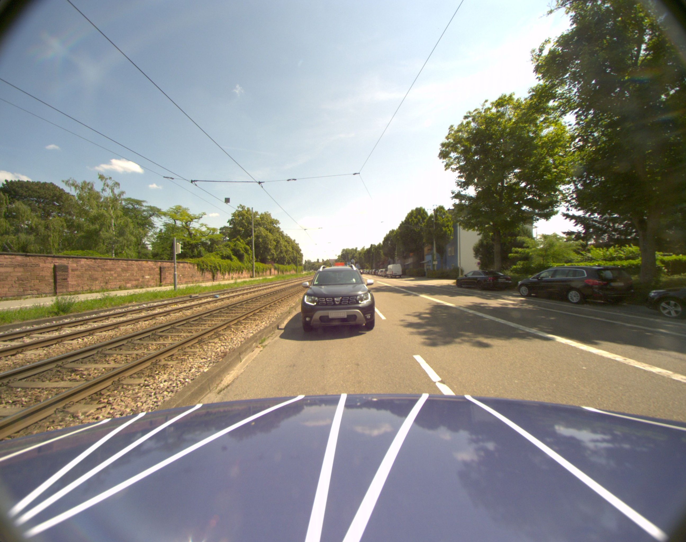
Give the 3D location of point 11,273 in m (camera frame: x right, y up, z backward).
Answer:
(-14.55, 0.02, -10.53)

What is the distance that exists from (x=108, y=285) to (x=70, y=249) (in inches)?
1109

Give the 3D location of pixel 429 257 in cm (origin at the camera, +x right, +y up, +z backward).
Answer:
(1495, 276, -4253)

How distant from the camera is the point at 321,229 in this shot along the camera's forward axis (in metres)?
24.2

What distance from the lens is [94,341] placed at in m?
5.85

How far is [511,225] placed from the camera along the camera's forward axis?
18780 mm

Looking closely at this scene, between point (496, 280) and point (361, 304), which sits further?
point (496, 280)

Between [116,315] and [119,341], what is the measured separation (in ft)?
14.3

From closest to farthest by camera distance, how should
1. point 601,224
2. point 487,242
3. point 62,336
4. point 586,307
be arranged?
point 62,336 < point 586,307 < point 487,242 < point 601,224

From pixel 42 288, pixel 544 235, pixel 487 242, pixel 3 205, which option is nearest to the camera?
pixel 42 288

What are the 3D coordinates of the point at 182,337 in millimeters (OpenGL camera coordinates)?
(-4224, -1643, -6272)

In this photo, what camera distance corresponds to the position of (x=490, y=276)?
16.2 meters

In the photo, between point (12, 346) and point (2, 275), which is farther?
point (2, 275)

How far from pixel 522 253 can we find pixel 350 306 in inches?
1029

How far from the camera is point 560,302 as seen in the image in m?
11.6

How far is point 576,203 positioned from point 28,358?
1933 centimetres

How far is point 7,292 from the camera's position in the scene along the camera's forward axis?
1039 centimetres

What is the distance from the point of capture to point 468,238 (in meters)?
36.9

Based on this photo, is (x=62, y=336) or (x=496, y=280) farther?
(x=496, y=280)

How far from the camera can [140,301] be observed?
1050 cm

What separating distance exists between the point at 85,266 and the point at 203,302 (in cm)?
738

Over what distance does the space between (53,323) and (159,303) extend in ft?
13.4

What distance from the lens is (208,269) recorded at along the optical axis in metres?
25.9
